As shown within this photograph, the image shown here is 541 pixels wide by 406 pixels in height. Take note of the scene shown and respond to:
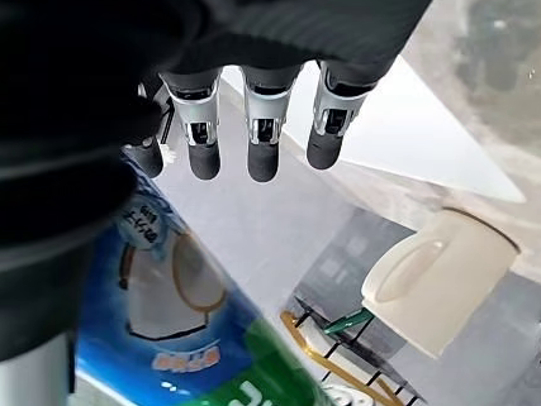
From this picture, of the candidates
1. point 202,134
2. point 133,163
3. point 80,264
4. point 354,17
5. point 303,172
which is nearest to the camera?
point 80,264

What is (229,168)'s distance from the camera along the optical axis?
2.253 feet

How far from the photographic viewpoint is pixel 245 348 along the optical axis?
118 mm

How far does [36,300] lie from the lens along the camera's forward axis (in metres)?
0.054

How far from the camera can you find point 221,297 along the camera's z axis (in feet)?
0.382

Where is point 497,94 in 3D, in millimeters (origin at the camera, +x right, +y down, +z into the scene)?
(106, -51, 206)

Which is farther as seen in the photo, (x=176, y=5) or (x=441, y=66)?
(x=441, y=66)

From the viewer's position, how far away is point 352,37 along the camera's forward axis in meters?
0.095

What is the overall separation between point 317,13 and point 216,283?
0.244 feet

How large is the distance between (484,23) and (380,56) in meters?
0.094

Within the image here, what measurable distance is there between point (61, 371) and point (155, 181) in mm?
616

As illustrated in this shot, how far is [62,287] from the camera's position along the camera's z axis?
2.26 inches

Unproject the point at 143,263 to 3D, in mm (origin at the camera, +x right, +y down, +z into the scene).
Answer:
(-34, 16, 102)

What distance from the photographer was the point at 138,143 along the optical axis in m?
0.071

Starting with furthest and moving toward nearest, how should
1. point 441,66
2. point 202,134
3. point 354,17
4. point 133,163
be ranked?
1. point 441,66
2. point 202,134
3. point 133,163
4. point 354,17

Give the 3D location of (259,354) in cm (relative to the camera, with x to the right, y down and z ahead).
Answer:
(-0.4, 4.8, 12.1)

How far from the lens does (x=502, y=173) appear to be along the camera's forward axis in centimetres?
28.3

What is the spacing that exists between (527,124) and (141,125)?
0.209 meters

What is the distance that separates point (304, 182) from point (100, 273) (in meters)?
0.653

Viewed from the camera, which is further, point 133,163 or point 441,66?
point 441,66

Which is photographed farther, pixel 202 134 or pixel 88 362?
pixel 202 134

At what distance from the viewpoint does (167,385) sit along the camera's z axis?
106 millimetres

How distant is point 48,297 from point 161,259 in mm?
49
